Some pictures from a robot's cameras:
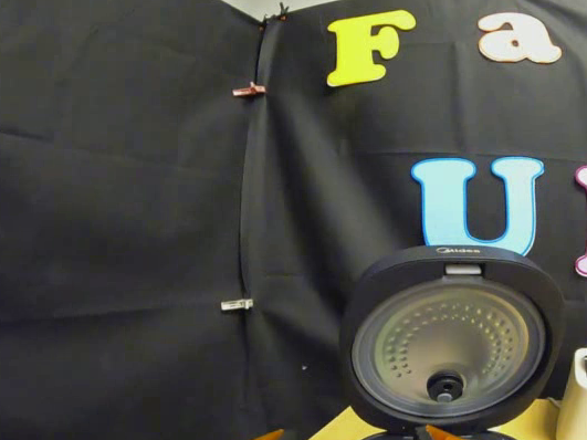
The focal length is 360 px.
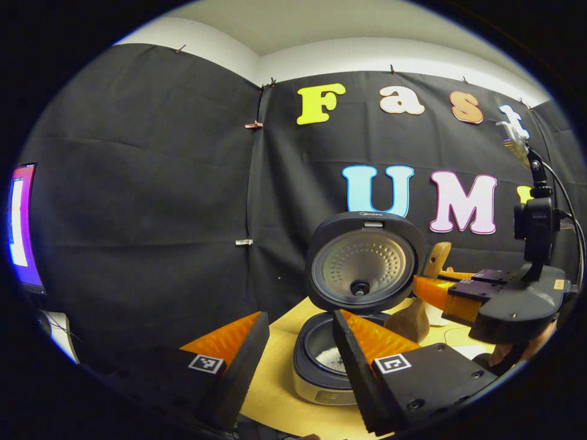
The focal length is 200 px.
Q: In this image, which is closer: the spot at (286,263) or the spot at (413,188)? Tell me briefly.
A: It's the spot at (413,188).
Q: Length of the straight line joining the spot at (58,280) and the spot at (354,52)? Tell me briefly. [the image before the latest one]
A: They're about 103.9 centimeters apart.
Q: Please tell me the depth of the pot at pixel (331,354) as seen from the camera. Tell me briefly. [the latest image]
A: Estimated at 34.7 centimeters.
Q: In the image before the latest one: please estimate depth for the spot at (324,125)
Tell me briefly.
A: Depth: 101.3 centimeters.
